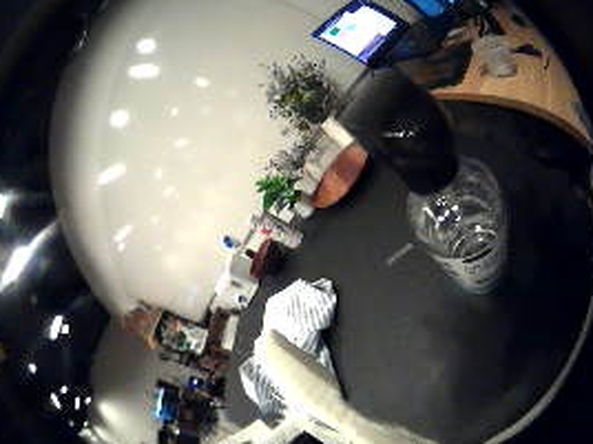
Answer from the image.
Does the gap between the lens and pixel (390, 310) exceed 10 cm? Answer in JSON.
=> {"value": true}
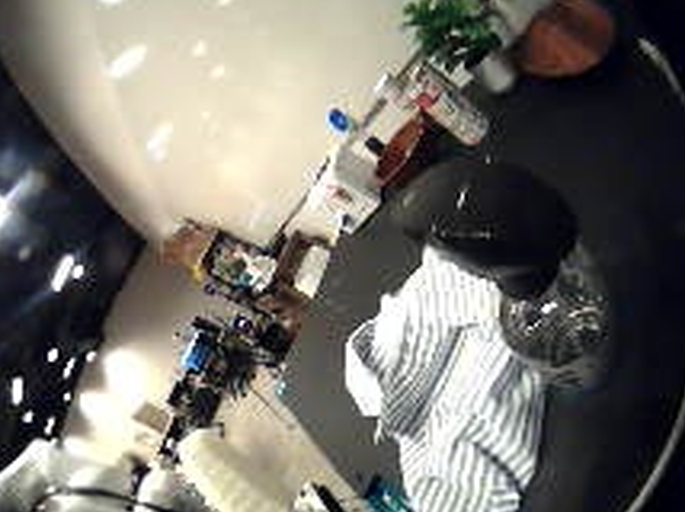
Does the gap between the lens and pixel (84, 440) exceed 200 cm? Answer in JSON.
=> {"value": true}
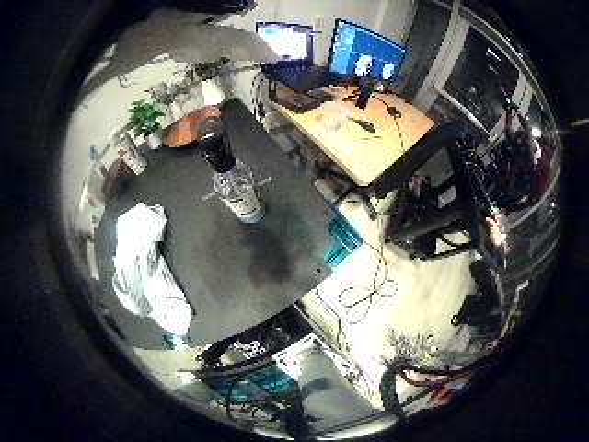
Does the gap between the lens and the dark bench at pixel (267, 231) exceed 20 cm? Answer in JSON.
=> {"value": true}
